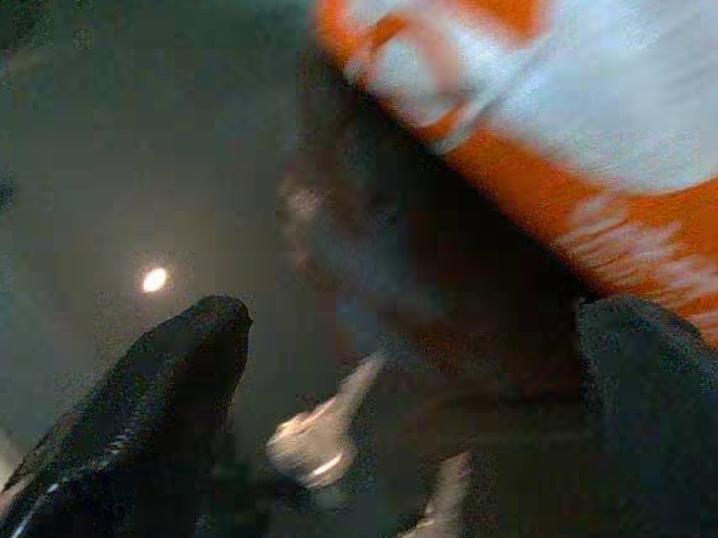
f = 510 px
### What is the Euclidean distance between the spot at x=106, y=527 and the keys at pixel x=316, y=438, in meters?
roughly 0.139 m

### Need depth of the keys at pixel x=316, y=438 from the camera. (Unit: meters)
roughly 0.194 m

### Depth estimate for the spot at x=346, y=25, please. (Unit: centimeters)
roughly 19.4 cm

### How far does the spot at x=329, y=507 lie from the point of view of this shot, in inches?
roughly 7.4 in

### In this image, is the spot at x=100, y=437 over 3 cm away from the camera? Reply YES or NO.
YES

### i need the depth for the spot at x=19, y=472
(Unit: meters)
roughly 0.059 m

